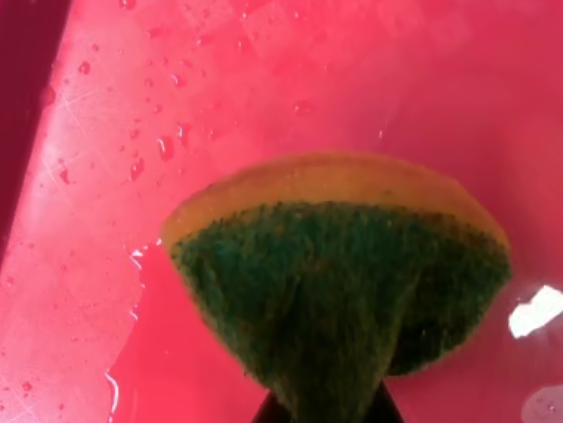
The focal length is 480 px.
The point at (293, 394) sits 2.6 in from the camera.
The distance separating the point at (61, 389) and the point at (158, 216) is roughly 2.1 in.
The range from the camera to the point at (61, 389) is 5.2 in.
The z-distance from the camera to the point at (118, 89) is 5.1 in.
Measured from the camera, the point at (157, 293) is 5.3 in away.
The scene depth at the point at (96, 315) is 5.2 in.
